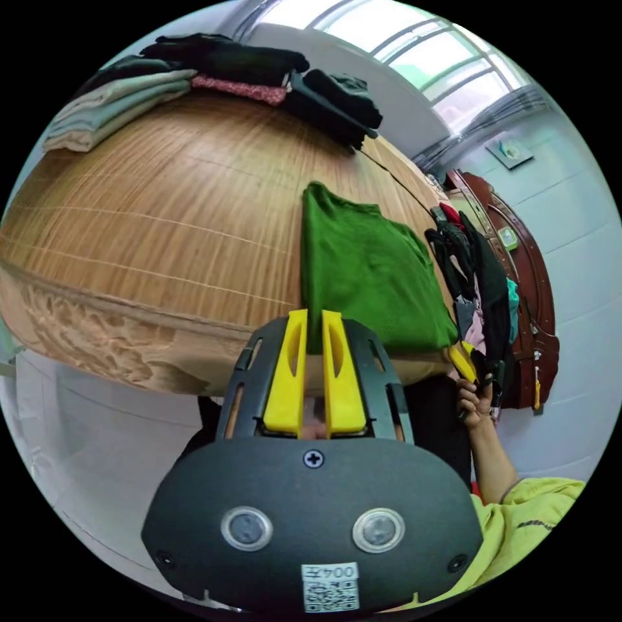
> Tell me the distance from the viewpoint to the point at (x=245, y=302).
Approx. 0.199 meters
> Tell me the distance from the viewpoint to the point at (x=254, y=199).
Approx. 0.243 meters
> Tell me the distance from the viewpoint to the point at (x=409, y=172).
Approx. 0.949 meters
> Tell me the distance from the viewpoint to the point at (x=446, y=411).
Approx. 0.335 meters
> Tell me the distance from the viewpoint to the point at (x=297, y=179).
Approx. 0.307 meters
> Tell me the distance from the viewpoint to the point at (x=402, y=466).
Approx. 0.042 meters
